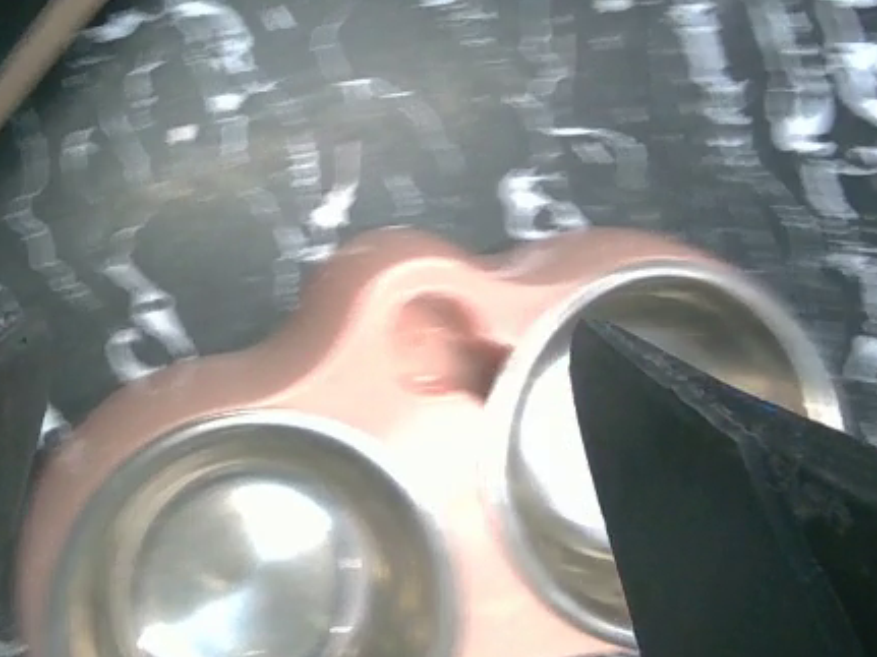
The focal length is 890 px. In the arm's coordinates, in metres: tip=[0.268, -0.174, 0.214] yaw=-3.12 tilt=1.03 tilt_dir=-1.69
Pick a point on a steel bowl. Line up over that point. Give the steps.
Steel bowl: at (251, 586)
Spot straight below the gripper: (200, 343)
Gap right in the image ≈ 0.020 m
Gap up in the image ≈ -0.090 m
Image right, in the arm's axes = (cos(yaw), sin(yaw)) = (cos(-3.12), sin(-3.12)) = (-1.000, -0.022)
Image up, in the arm's axes = (-sin(yaw), cos(yaw)) = (0.022, -1.000)
Move = gap right × image right + gap up × image up = 0.020 × (-1.000, -0.022) + (-0.090) × (0.022, -1.000) = (-0.022, 0.090) m
Goal = tip + move = (0.268, -0.174) + (-0.022, 0.090) = (0.246, -0.084) m
Distance to move = √((-0.022)² + 0.090²) = 0.093 m
Lined up before the move (within 0.02 m)? 0.093 ≥ 0.02, so no
